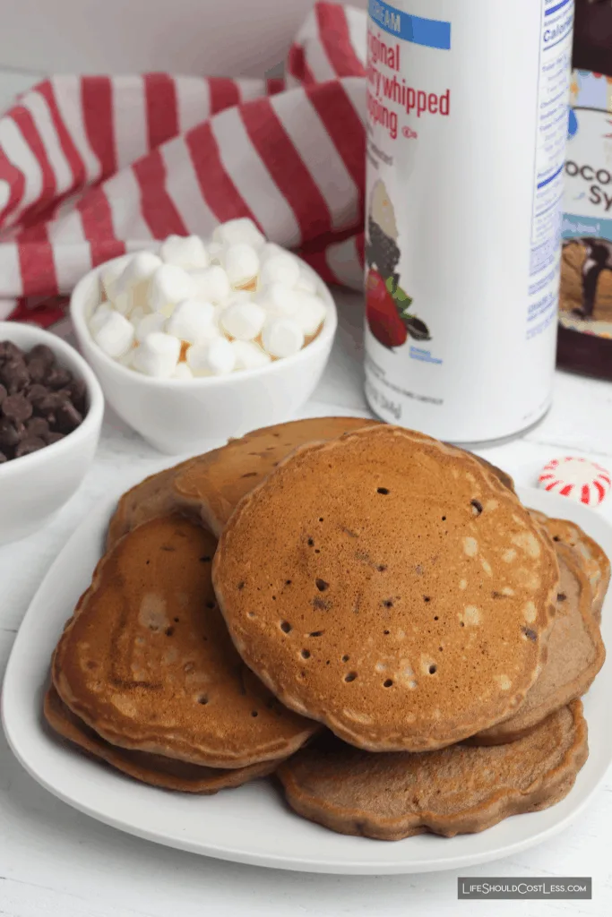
Query: Is it point (483, 541) or the white ceramic bowl at (206, 395) that's farther from the camera?
Result: The white ceramic bowl at (206, 395) is more distant.
Query: Depth of the bowl of marshmallows at (204, 335) from the viewer?
Result: About 25.4 in from the camera.
Query: From where this photo was taken, how far away is point (409, 44)?
Result: Looks like 23.1 in.
Query: Has point (485, 545) got more than 40 in of space between it and the camera? Answer yes or no.
Result: No
Query: Along the viewing direction, how far away is point (340, 538)?
Result: Somewhere near 21.0 in.
Query: Report the point-to-point distance between the white ceramic bowl at (206, 395) and the bowl of marshmallows at (204, 335).
Result: Approximately 0.8 in.
Query: How far is point (409, 44) located from point (483, 541)?
Result: They're about 6.3 in apart.
